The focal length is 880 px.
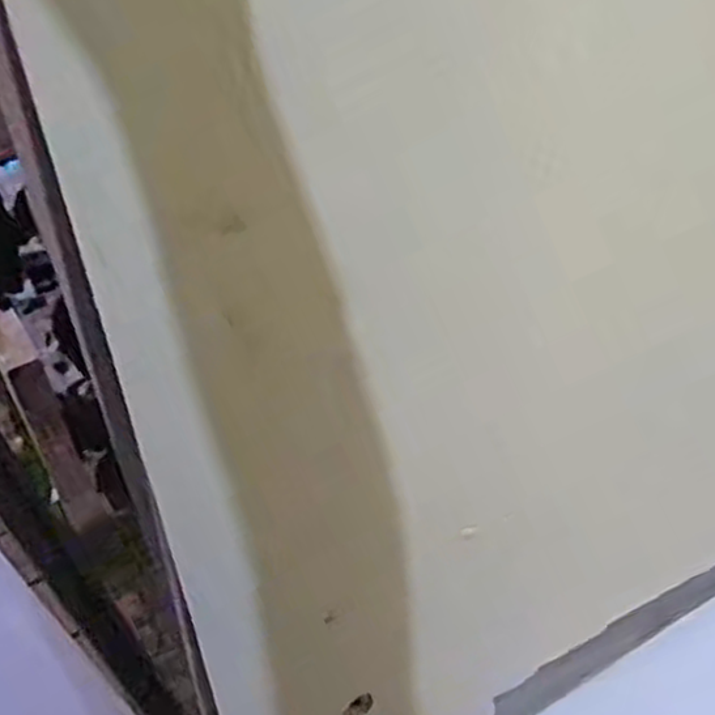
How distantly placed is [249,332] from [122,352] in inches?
2.47

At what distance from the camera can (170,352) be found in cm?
42.9

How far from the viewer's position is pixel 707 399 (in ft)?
3.11

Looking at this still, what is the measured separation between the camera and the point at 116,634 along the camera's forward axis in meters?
0.76

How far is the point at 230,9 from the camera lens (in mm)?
370

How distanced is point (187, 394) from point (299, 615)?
7.38 inches

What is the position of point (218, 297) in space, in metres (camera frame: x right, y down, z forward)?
(-0.065, -0.028, 0.429)

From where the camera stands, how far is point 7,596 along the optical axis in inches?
27.20

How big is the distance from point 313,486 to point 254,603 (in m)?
0.09

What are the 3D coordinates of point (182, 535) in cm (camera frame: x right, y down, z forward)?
(-9.6, 9.9, 48.5)

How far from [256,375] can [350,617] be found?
0.684 feet

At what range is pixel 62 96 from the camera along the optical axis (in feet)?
1.17

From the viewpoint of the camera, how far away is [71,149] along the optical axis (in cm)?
36.5

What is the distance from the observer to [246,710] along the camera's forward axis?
22.37 inches

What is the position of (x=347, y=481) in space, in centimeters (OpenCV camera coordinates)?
(-0.6, 7.5, 52.1)

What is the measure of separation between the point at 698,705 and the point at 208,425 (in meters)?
0.60

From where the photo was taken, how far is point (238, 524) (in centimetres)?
49.6
